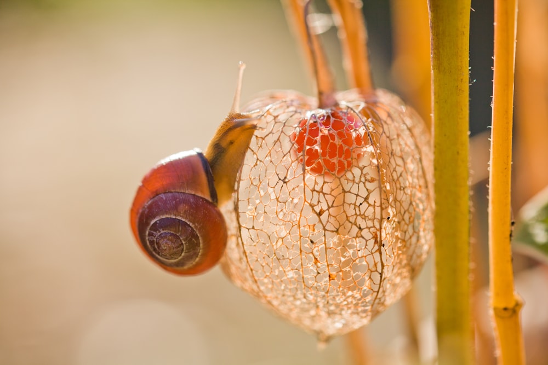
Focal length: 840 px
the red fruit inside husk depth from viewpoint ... 6 inches.
